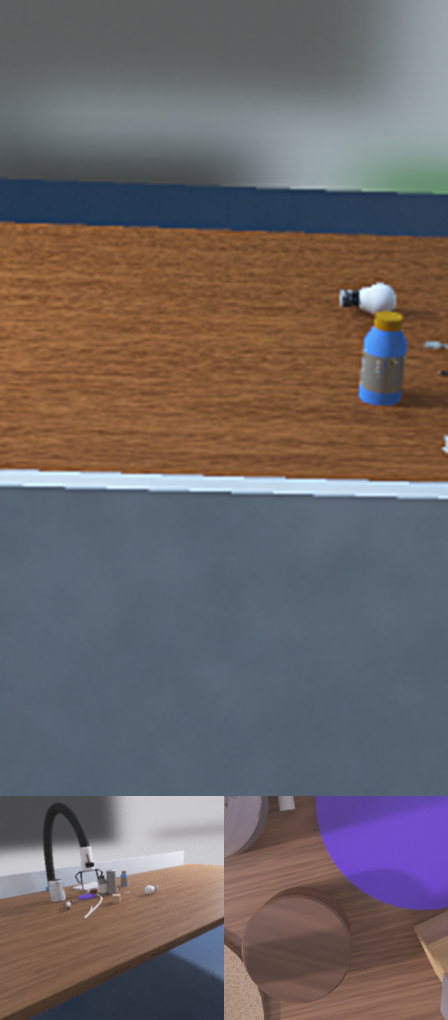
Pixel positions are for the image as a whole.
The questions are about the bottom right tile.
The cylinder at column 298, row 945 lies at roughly 5.4 inches from the camera.
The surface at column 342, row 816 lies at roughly 5.8 inches from the camera.
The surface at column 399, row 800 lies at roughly 5.7 inches from the camera.
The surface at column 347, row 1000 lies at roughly 6.6 inches from the camera.
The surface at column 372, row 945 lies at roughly 6.4 inches from the camera.
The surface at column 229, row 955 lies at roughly 6.3 inches from the camera.
